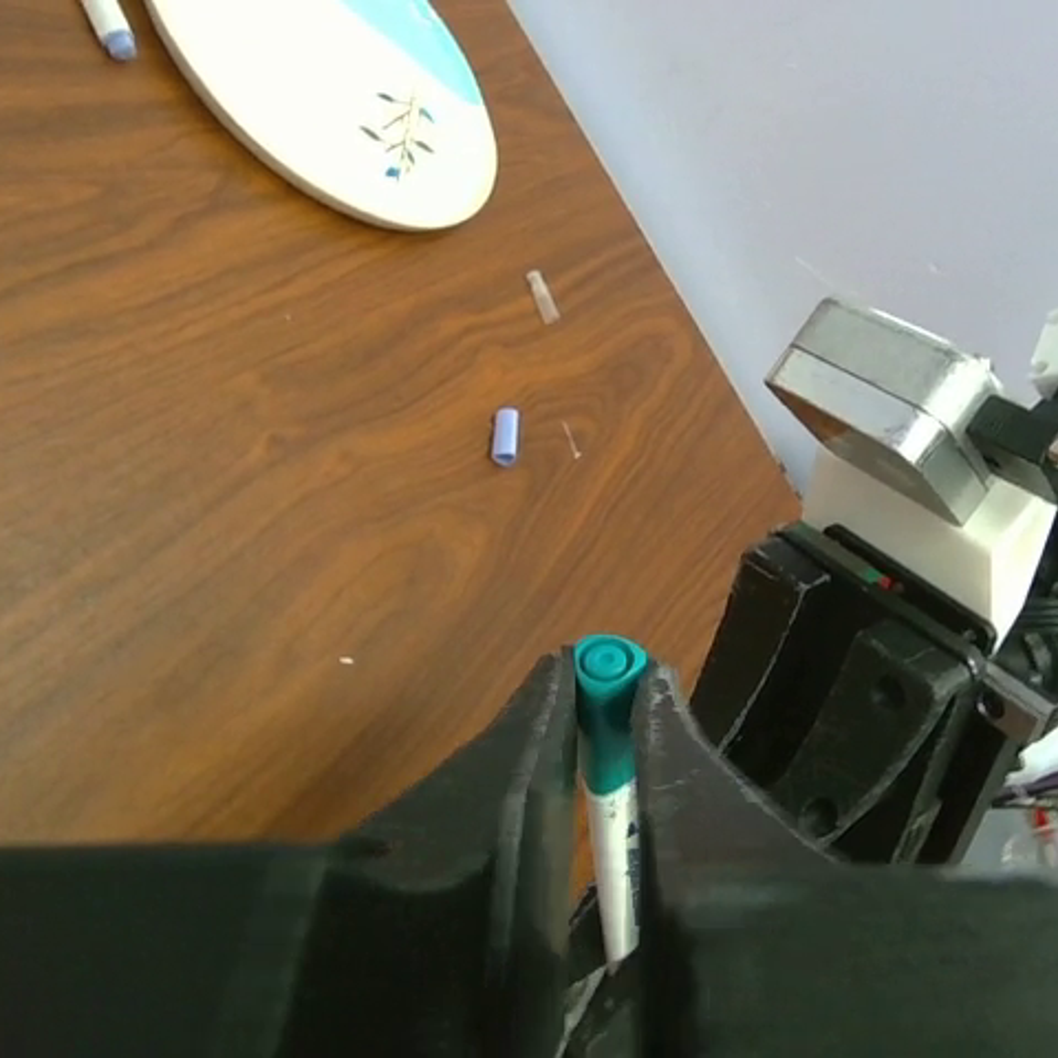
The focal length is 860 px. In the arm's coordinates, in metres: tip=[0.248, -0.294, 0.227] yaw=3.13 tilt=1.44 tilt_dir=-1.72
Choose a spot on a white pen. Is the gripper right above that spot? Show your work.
White pen: at (122, 38)
Going straight down, the gripper lands at: (605, 677)
Gap right in the image ≈ -0.103 m
Gap up in the image ≈ 0.314 m
Image right, in the arm's axes = (cos(yaw), sin(yaw)) = (cos(3.13), sin(3.13)) = (-1.000, 0.012)
Image up, in the arm's axes = (-sin(yaw), cos(yaw)) = (-0.012, -1.000)
Move = gap right · image right + gap up · image up = -0.103 · (-1.000, 0.012) + 0.314 · (-0.012, -1.000) = (0.099, -0.315) m
New position = tip + move = (0.248, -0.294) + (0.099, -0.315) = (0.347, -0.609) m
Length of the move = √(0.099² + (-0.315)²) = 0.330 m
Lined up (within 0.02 m)? 0.330 ≥ 0.02, so no
